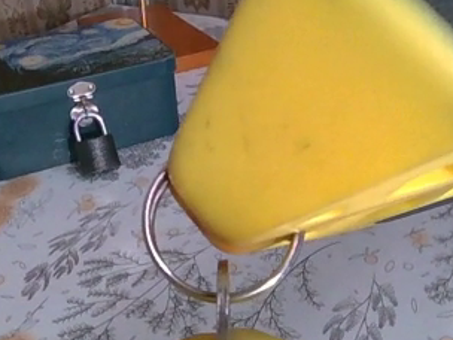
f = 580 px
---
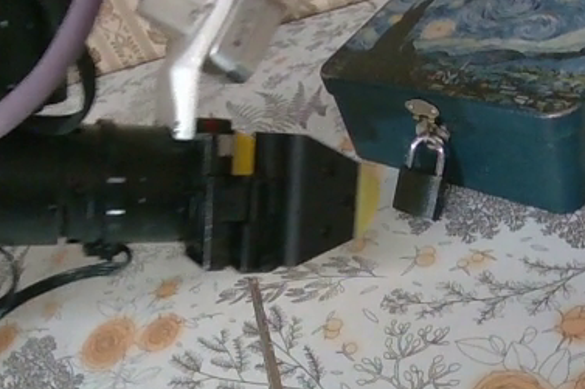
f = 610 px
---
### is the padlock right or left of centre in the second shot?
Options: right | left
right

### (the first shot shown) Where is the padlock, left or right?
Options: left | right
left

